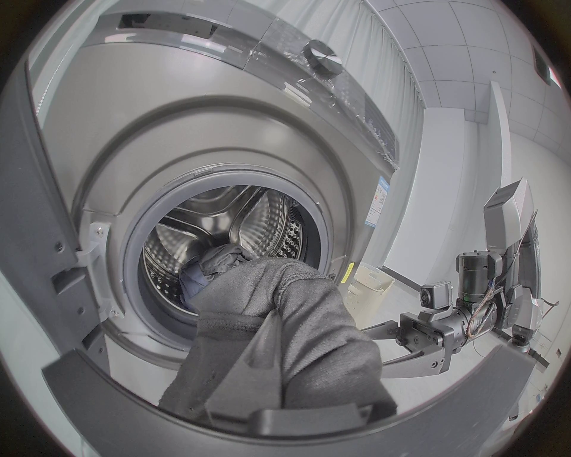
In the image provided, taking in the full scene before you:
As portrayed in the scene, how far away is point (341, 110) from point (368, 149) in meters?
0.095

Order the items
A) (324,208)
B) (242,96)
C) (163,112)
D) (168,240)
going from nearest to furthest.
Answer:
(163,112), (242,96), (324,208), (168,240)

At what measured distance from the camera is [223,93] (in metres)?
0.113

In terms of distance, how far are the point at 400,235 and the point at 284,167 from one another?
242.0cm

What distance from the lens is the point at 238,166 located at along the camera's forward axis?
0.487ft

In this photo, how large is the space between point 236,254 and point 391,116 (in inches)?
70.81

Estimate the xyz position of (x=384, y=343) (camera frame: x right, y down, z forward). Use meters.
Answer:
(0.600, 0.691, 0.685)

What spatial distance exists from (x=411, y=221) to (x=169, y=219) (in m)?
2.540

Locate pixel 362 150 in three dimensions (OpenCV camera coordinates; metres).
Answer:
(0.134, -0.132, 0.229)

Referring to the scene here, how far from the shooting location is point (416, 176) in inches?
67.40

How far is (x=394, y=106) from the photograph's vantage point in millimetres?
1080

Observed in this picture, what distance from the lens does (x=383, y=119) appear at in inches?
9.43

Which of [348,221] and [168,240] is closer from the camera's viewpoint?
[348,221]

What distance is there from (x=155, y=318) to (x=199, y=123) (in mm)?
253

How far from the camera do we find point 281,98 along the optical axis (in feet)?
0.455

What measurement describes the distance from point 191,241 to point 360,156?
47.2 cm

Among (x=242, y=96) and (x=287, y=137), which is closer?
(x=242, y=96)

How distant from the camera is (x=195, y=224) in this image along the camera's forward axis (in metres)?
0.396

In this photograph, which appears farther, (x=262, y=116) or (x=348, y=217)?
(x=348, y=217)

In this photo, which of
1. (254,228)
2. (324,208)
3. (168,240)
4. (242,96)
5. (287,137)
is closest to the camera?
(242,96)

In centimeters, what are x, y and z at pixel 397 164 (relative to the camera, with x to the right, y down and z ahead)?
(25.9, -14.6, 29.0)

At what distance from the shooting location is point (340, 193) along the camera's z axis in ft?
0.802

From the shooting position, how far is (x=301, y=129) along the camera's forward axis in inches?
6.66
